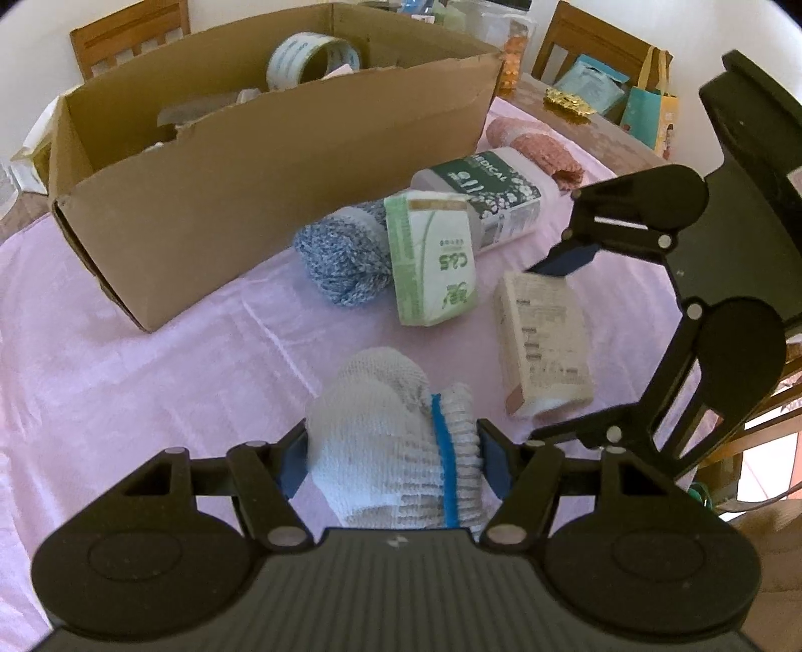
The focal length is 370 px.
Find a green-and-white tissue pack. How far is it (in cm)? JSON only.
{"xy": [427, 225], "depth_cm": 17.0}
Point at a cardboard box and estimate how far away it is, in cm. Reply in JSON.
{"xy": [168, 222], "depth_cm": 14.5}
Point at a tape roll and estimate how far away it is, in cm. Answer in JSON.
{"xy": [288, 64], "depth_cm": 25.1}
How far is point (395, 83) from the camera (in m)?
0.168
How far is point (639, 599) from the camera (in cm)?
3.6
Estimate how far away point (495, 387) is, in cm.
19.2
